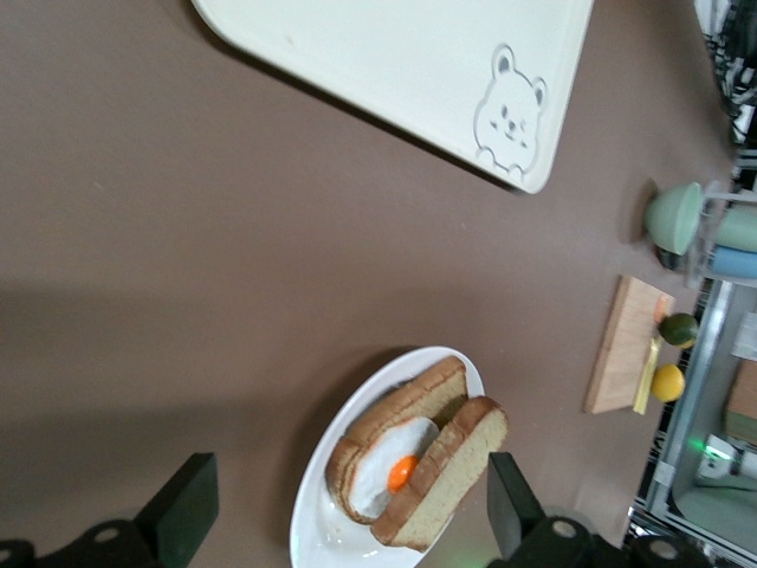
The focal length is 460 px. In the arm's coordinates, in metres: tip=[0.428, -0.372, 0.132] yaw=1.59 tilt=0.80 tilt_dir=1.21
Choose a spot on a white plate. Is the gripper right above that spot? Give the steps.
White plate: pixel (324, 539)
Going straight down, the gripper lands at: (193, 340)
Gap right in the picture ≈ 0.060 m
Gap up in the picture ≈ -0.179 m
Picture right, in the arm's axes = (cos(yaw), sin(yaw)) = (cos(1.59), sin(1.59)) = (-0.019, 1.000)
Picture up, in the arm's axes = (-sin(yaw), cos(yaw)) = (-1.000, -0.019)
Move = gap right × picture right + gap up × picture up = 0.060 × (-0.019, 1.000) + (-0.179) × (-1.000, -0.019) = (0.178, 0.063) m
Goal = tip + move = (0.428, -0.372) + (0.178, 0.063) = (0.606, -0.309) m
Length of the move = √(0.178² + 0.063²) = 0.189 m
Lined up (within 0.02 m)? 0.189 ≥ 0.02, so no
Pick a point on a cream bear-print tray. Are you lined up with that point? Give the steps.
Cream bear-print tray: pixel (468, 76)
Going straight down, the gripper lands at: (193, 340)
Gap right in the picture ≈ 0.250 m
Gap up in the picture ≈ 0.147 m
Picture right, in the arm's axes = (cos(yaw), sin(yaw)) = (cos(1.59), sin(1.59)) = (-0.019, 1.000)
Picture up, in the arm's axes = (-sin(yaw), cos(yaw)) = (-1.000, -0.019)
Move = gap right × picture right + gap up × picture up = 0.250 × (-0.019, 1.000) + 0.147 × (-1.000, -0.019) = (-0.152, 0.247) m
Goal = tip + move = (0.428, -0.372) + (-0.152, 0.247) = (0.276, -0.125) m
Length of the move = √((-0.152)² + 0.247²) = 0.290 m
Lined up (within 0.02 m)? 0.290 ≥ 0.02, so no
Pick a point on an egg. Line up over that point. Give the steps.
Egg: pixel (387, 464)
Going straight down, the gripper lands at: (193, 340)
Gap right in the picture ≈ 0.112 m
Gap up in the picture ≈ -0.133 m
Picture right, in the arm's axes = (cos(yaw), sin(yaw)) = (cos(1.59), sin(1.59)) = (-0.019, 1.000)
Picture up, in the arm's axes = (-sin(yaw), cos(yaw)) = (-1.000, -0.019)
Move = gap right × picture right + gap up × picture up = 0.112 × (-0.019, 1.000) + (-0.133) × (-1.000, -0.019) = (0.131, 0.115) m
Goal = tip + move = (0.428, -0.372) + (0.131, 0.115) = (0.559, -0.257) m
Length of the move = √(0.131² + 0.115²) = 0.174 m
Lined up before moving (within 0.02 m)? 0.174 ≥ 0.02, so no
